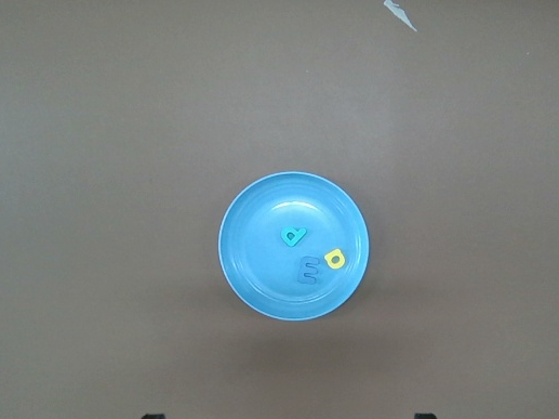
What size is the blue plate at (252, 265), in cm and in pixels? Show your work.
True span ≈ 19.8 cm
Edge pixels: (218, 246), (369, 246)
Apparent span = 369 − 218 = 151 px
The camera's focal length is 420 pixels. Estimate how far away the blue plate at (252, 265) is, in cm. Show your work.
Depth = focal length × true span / apparent span = 420 × 19.8 / 151 = 55.1 cm
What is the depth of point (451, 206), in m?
0.569
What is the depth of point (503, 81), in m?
0.542
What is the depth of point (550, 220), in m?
0.573
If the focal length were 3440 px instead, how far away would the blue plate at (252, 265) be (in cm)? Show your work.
Depth = focal length × true span / apparent span = 3440 × 19.8 / 151 = 451.1 cm
